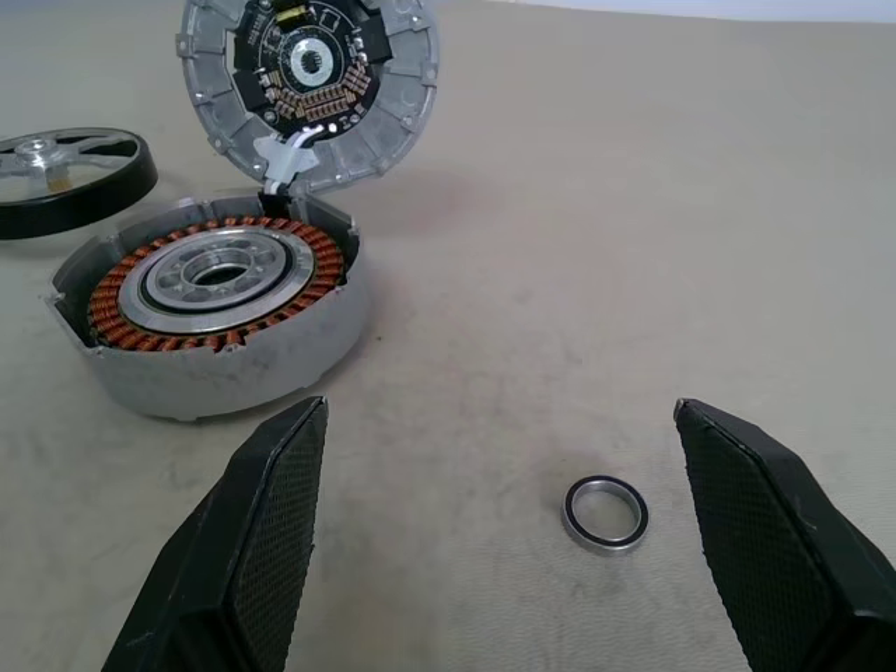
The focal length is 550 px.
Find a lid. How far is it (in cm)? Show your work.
Location: (312, 94)
Edge pixels: (192, 98), (433, 98)
Apparent span = 433 - 192 = 241 px
Actual span ≈ 8.5 cm
Depth = focal length * actual span / apparent span = 550 * 8.5 / 241 = 19.4 cm
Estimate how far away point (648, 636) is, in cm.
10.9
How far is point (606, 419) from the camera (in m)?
0.152
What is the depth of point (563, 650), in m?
0.108
